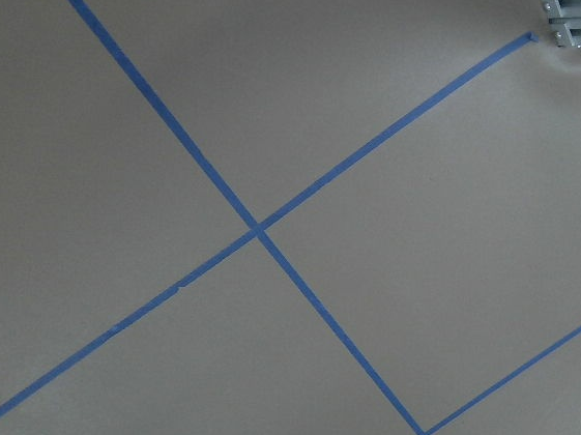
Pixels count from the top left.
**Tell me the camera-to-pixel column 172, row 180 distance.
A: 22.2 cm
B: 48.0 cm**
B

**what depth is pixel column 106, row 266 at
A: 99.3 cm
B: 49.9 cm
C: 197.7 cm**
B

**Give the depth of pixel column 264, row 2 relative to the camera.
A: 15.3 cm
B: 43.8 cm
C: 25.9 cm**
B

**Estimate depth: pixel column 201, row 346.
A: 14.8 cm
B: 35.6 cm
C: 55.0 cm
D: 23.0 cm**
C

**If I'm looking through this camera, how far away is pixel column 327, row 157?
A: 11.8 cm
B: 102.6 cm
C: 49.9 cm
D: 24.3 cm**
C

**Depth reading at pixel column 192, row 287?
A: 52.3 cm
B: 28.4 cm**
A

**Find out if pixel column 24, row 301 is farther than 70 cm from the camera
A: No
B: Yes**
A

